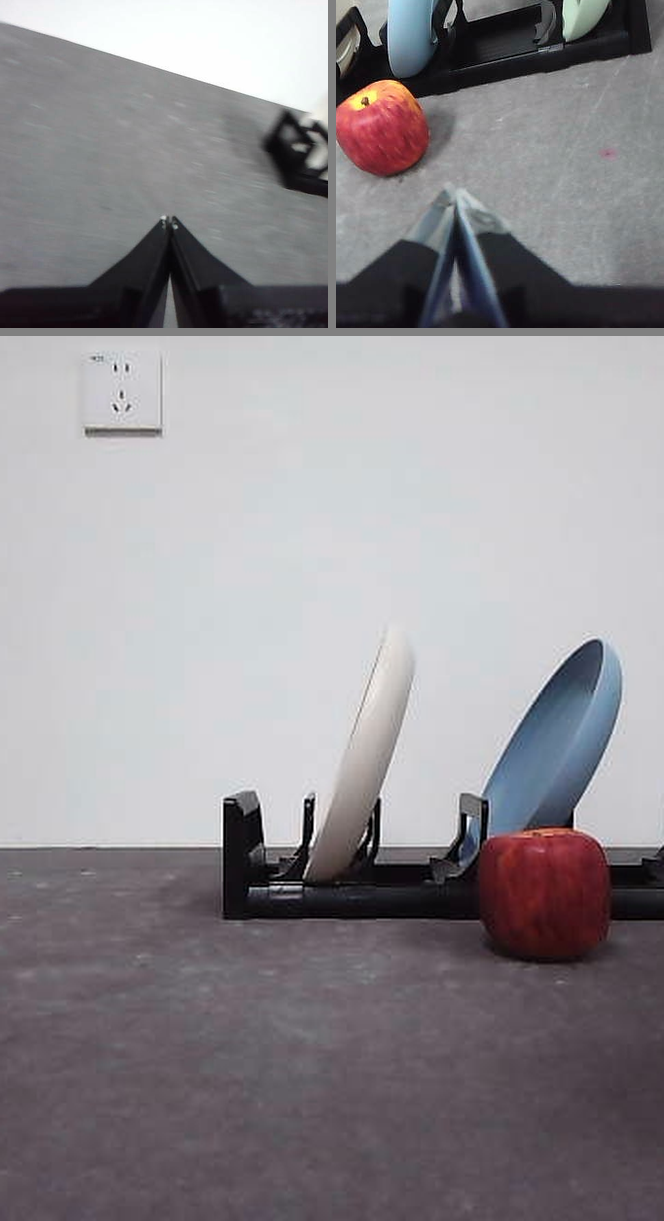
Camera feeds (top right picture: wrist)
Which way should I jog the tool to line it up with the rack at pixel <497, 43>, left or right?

right

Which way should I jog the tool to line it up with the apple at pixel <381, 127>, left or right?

left

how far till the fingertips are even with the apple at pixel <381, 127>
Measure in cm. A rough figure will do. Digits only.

18

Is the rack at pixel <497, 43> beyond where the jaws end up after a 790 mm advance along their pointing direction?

nope

